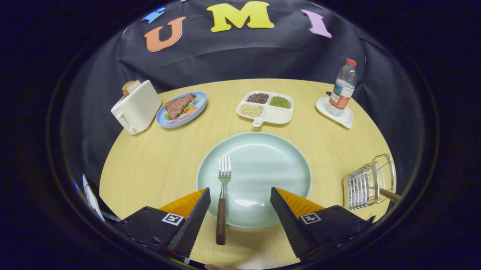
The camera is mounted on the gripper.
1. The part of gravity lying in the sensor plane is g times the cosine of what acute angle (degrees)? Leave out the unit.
49
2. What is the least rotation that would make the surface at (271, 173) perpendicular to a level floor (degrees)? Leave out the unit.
87
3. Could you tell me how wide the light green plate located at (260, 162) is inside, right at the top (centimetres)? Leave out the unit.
18.9
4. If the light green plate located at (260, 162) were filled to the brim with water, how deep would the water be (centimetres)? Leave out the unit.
2.1
